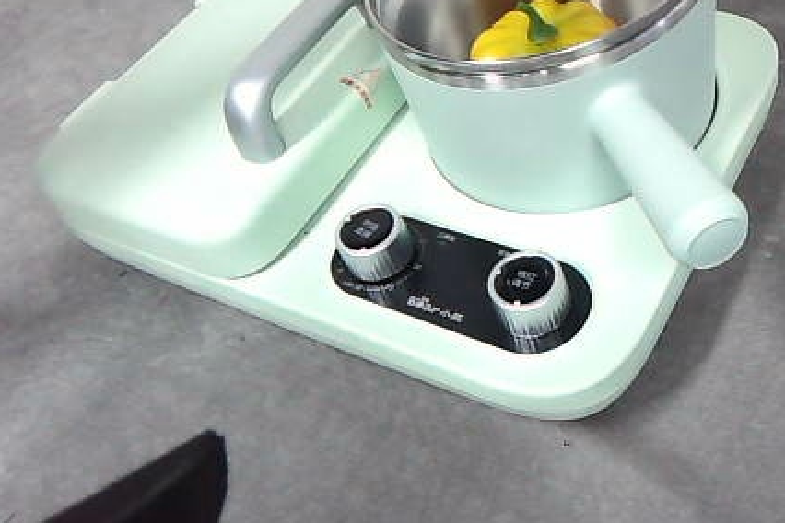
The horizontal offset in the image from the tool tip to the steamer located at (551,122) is 17 mm right.
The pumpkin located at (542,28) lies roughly 303 mm from the fingertips.
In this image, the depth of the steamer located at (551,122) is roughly 350 mm.
